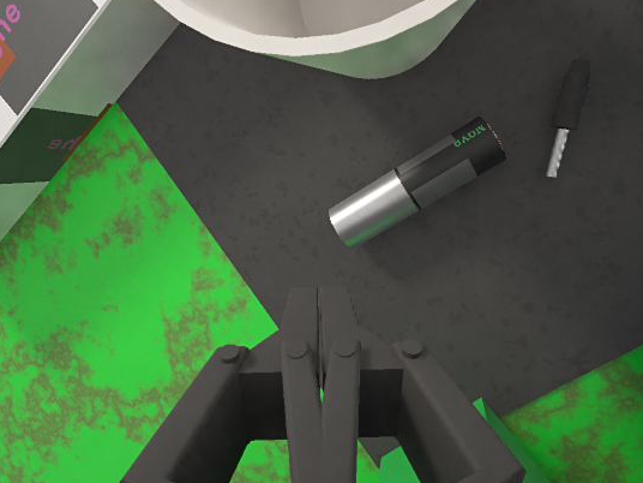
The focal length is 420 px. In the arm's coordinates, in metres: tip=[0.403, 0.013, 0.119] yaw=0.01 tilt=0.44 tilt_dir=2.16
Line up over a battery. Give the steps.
Battery: at (418, 183)
Where the gripper would land: (350, 271)
Error right in the image ≈ 0.027 m
Error up in the image ≈ 0.038 m
Image right, in the arm's axes = (cos(yaw), sin(yaw)) = (cos(0.01), sin(0.01)) = (1.000, 0.010)
Image up, in the arm's axes = (-sin(yaw), cos(yaw)) = (-0.010, 1.000)
Move = error right × image right + error up × image up = 0.027 × (1.000, 0.010) + 0.038 × (-0.010, 1.000) = (0.027, 0.038) m
New position = tip + move = (0.403, 0.013) + (0.027, 0.038) = (0.430, 0.051) m
Length of the move = √(0.027² + 0.038²) = 0.047 m
Lined up before moving (within 0.02 m)? 0.047 ≥ 0.02, so no
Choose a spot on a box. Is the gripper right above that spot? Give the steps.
Box: at (28, 72)
Where the gripper would land: (350, 271)
Error right in the image ≈ -0.115 m
Error up in the image ≈ 0.081 m
Image right, in the arm's axes = (cos(yaw), sin(yaw)) = (cos(0.01), sin(0.01)) = (1.000, 0.010)
Image up, in the arm's axes = (-sin(yaw), cos(yaw)) = (-0.010, 1.000)
Move = error right × image right + error up × image up = -0.115 × (1.000, 0.010) + 0.081 × (-0.010, 1.000) = (-0.116, 0.080) m
New position = tip + move = (0.403, 0.013) + (-0.116, 0.080) = (0.287, 0.093) m
Length of the move = √((-0.116)² + 0.080²) = 0.141 m
Lined up (within 0.02 m)? 0.141 ≥ 0.02, so no
